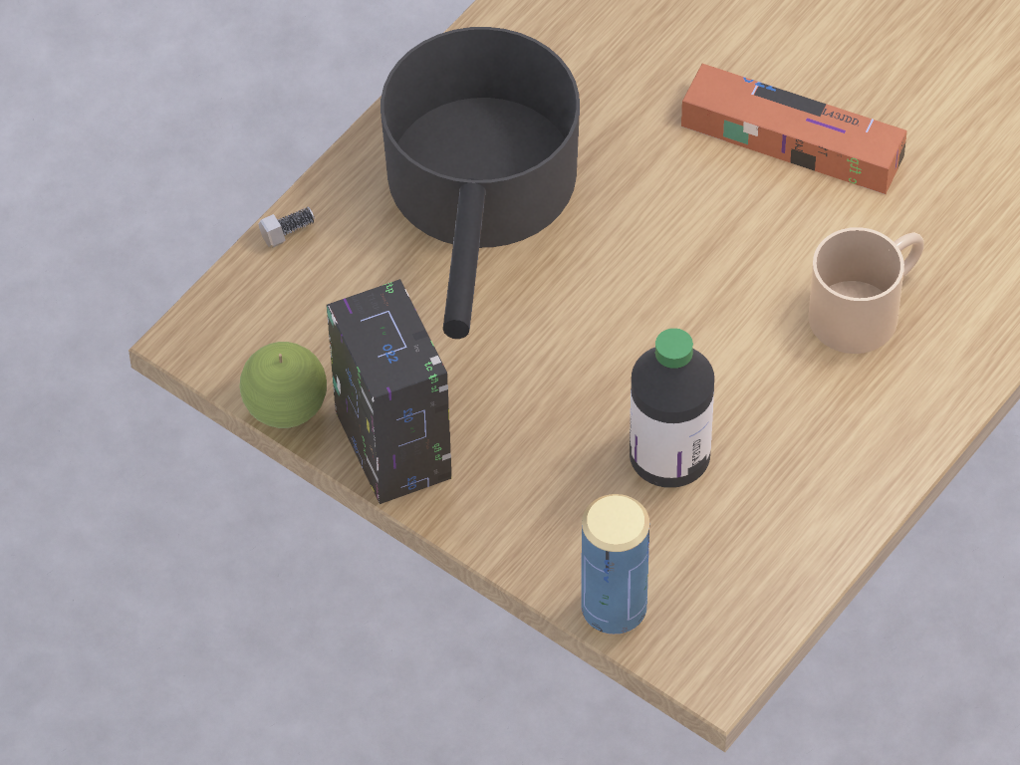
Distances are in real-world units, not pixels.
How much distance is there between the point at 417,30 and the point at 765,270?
1.390 meters

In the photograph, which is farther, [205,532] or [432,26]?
[432,26]

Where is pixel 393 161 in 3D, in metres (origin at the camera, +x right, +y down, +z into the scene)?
(-0.099, -0.188, 3.395)

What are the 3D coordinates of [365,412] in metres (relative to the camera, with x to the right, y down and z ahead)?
(-0.116, 0.024, 3.201)

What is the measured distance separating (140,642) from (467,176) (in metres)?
0.974

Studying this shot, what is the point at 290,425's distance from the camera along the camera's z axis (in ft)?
10.816

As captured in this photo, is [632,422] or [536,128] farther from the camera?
[536,128]

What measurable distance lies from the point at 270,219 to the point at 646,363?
1.318 feet

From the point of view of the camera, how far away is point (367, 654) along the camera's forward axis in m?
4.236

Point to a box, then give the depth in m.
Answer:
(389, 390), 3.154 m

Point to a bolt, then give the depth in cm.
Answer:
[284, 226], 342.1 cm

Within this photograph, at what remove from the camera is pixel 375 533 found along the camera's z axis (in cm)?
432.3

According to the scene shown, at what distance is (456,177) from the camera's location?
3.464 meters

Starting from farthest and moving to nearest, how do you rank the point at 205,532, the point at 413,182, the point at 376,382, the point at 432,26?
the point at 432,26 → the point at 205,532 → the point at 413,182 → the point at 376,382

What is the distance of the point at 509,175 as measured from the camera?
3465 mm

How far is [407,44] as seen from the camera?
4709 mm

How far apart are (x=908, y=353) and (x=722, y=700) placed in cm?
37.5

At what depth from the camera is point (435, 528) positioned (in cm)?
326.5

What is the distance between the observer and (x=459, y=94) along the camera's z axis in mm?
3506
